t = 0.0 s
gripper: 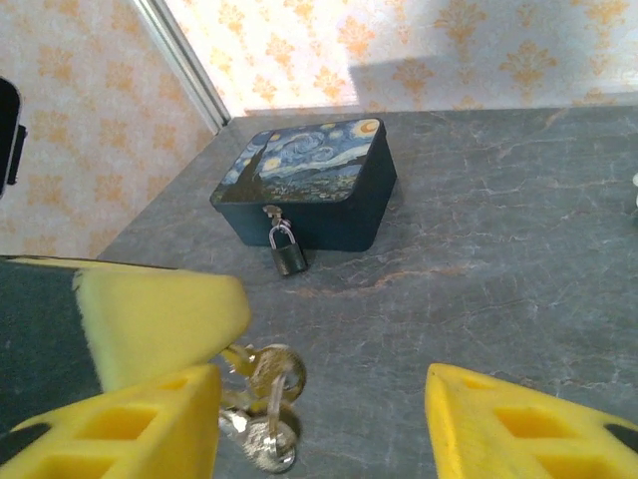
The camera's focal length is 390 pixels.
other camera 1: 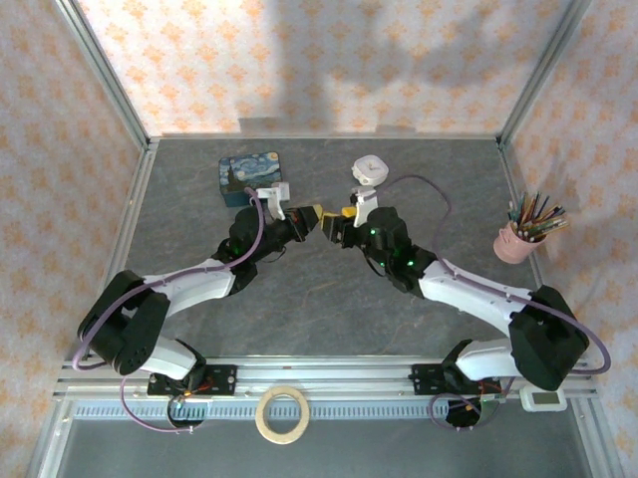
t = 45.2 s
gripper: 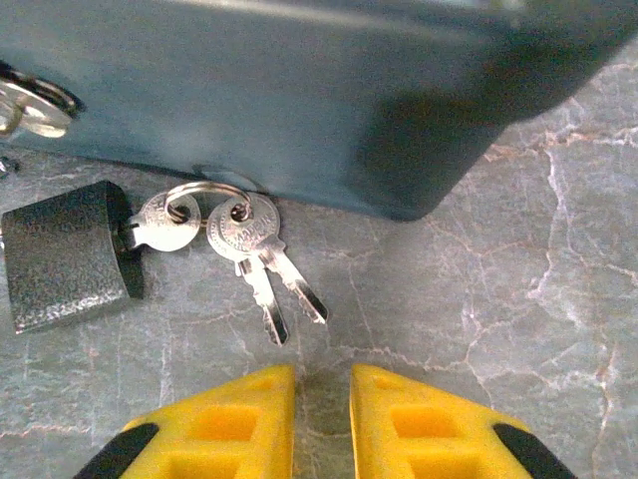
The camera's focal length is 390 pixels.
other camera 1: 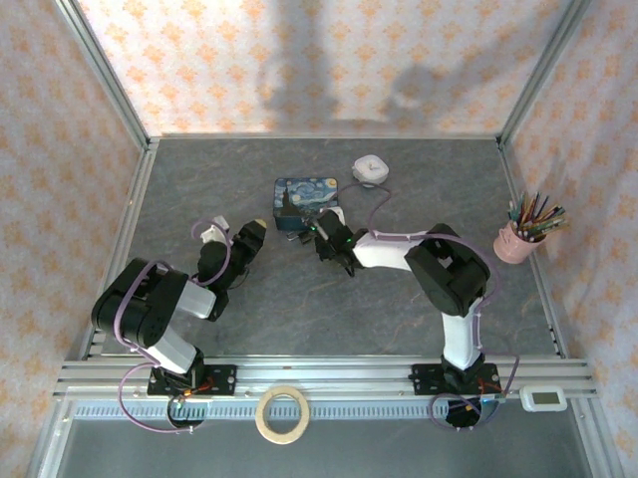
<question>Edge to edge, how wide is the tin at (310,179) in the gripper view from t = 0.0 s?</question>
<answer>7.8 inches</answer>
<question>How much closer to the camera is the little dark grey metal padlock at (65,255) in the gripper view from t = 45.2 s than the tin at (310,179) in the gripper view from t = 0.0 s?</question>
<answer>11.3 inches</answer>
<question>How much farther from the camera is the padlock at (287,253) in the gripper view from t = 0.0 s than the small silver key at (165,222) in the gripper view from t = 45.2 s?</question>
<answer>11.8 inches</answer>
